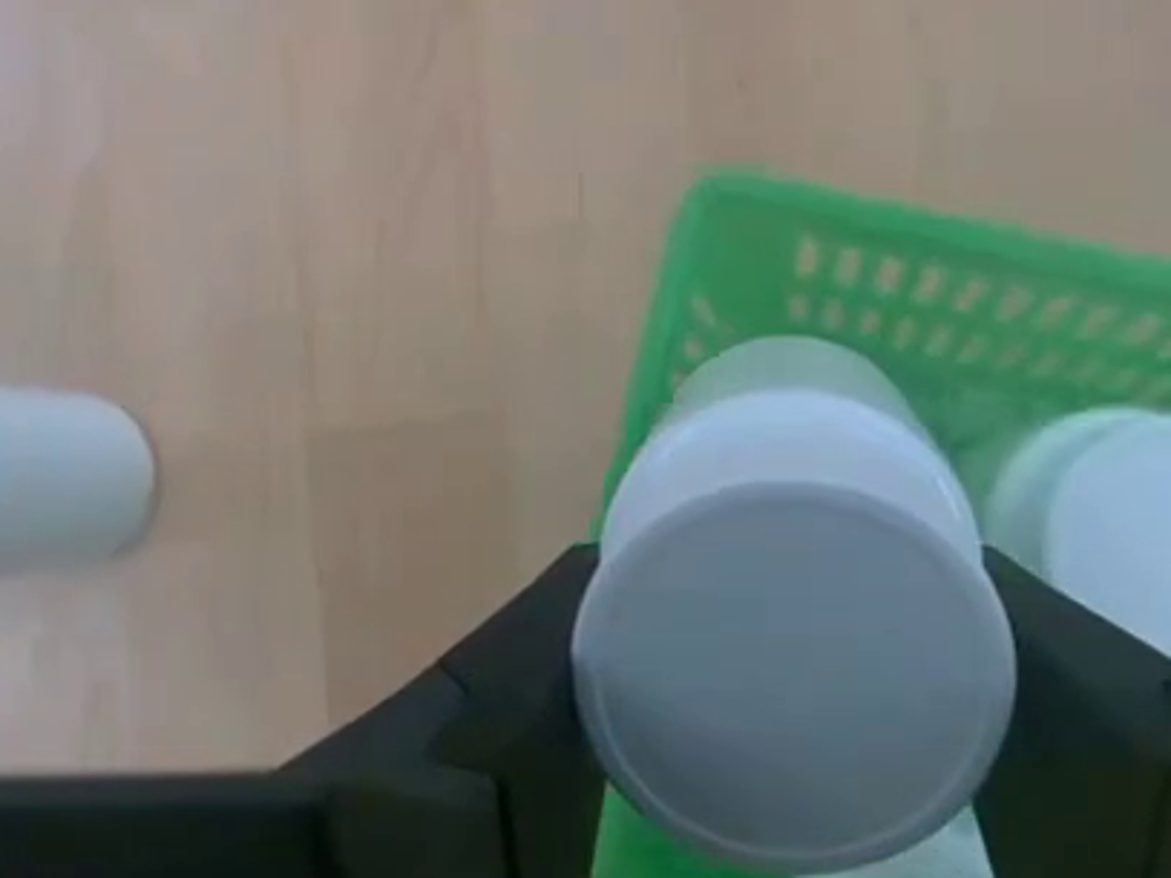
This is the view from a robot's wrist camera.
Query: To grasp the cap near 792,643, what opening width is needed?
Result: Close to 37 millimeters.
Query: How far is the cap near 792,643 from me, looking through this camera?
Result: About 79 millimeters.
